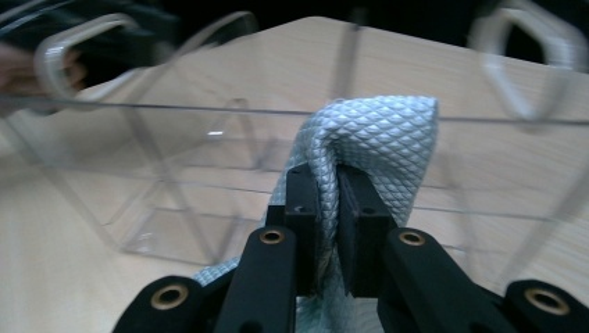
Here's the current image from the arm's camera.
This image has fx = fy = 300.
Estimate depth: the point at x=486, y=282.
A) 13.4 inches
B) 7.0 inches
B
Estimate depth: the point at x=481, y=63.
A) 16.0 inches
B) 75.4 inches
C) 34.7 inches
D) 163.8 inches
A
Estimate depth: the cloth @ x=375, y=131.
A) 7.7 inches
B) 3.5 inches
B
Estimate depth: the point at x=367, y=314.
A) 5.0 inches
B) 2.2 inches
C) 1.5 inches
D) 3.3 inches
D
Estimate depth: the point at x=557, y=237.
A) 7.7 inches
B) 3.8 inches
A
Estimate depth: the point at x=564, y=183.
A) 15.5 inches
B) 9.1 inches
B
